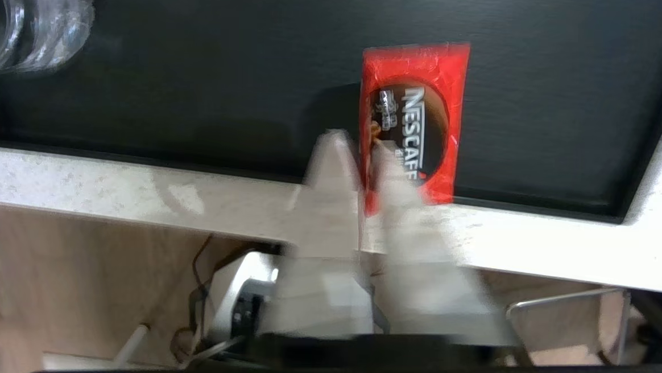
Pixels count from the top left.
Q: please estimate depth for pixel (77, 74)
Answer in inches. A rough figure will do. Say it as you would aloud.
A: Seven inches.
Q: Which lies at a shorter distance from the camera: pixel (93, 128) or pixel (322, 14)?
A: Pixel (322, 14).
Q: How much farther from the viewer is pixel (135, 84) than pixel (421, 115) in inches? A rough figure will do. Say it as you would aloud.
A: Two inches.
Q: What is the depth value of pixel (182, 122) in inches? A rough figure will do. Say it as you would aloud.
A: Eight inches.
Q: distance from camera to pixel (561, 101) in inches? A rough figure will do. Say it as you would aloud.
A: Seven inches.
Q: Estimate the real-world distance between pixel (421, 115) and pixel (77, 74). Answer in inches. A rough figure will do. Say it as you would aloud.
A: Seven inches.
Q: Tell me the distance between pixel (561, 101) and pixel (182, 122). Answer in inches. A rough figure will do. Say it as you would aloud.
A: Eight inches.
